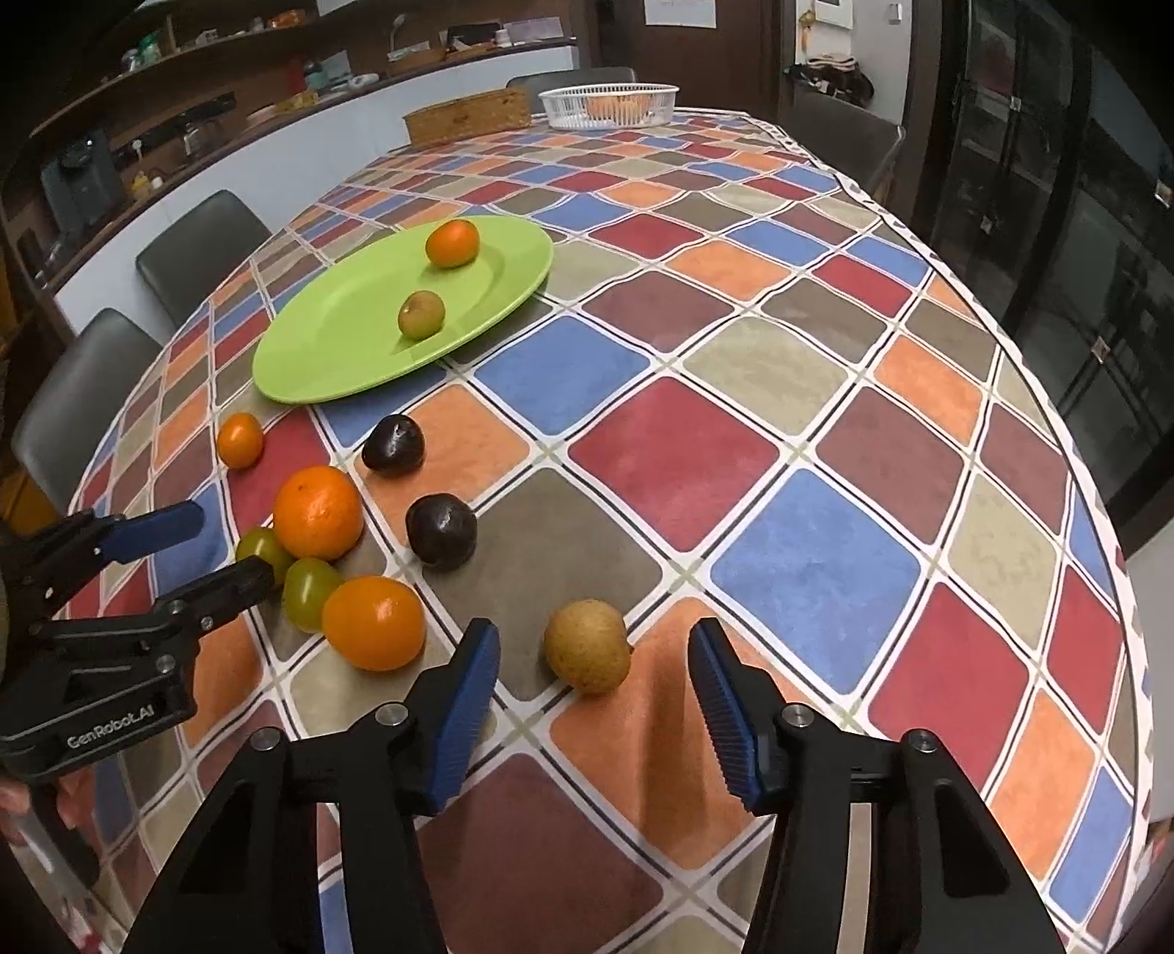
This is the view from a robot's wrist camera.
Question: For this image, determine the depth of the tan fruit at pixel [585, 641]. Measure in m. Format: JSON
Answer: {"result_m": 0.122}

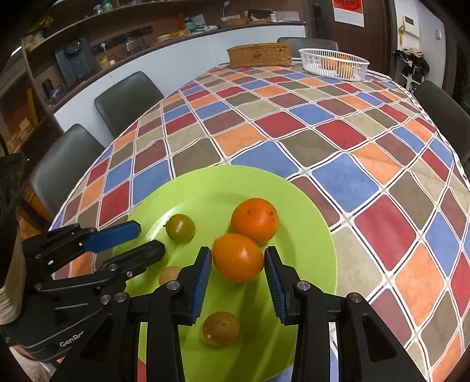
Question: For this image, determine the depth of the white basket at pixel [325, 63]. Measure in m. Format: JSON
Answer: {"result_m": 0.396}

